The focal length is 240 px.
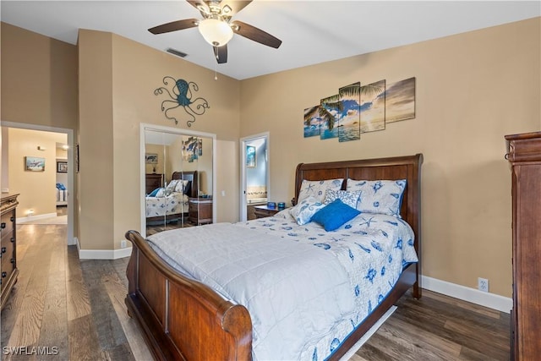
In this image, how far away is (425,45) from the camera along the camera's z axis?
9.16 feet

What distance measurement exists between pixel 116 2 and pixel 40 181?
740 cm

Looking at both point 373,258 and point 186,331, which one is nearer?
point 186,331

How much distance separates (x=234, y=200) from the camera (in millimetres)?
5277

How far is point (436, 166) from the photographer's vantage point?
2715 millimetres

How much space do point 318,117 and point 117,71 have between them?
322 centimetres

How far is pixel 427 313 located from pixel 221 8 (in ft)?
11.2

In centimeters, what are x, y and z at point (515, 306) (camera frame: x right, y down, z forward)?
(97, 50, 96)

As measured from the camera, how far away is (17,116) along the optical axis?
12.6ft

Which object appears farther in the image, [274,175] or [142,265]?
[274,175]

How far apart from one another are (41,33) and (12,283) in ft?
12.5

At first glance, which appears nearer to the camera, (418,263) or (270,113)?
(418,263)

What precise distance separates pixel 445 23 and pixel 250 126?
11.2 ft

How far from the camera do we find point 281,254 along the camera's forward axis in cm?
154

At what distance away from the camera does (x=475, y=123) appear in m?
2.48

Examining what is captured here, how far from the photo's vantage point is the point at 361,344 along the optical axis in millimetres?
1868

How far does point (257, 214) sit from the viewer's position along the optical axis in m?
4.18

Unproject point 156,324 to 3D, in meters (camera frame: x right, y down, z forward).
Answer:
(-0.79, 0.99, 1.67)

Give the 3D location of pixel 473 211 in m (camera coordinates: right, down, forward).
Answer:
(2.11, 0.32, 2.50)

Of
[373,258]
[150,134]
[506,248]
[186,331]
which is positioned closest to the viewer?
[186,331]

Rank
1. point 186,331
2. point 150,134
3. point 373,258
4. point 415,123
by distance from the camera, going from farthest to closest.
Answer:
1. point 150,134
2. point 415,123
3. point 373,258
4. point 186,331

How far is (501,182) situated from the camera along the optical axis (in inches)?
92.0

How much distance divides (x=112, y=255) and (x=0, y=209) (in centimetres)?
183
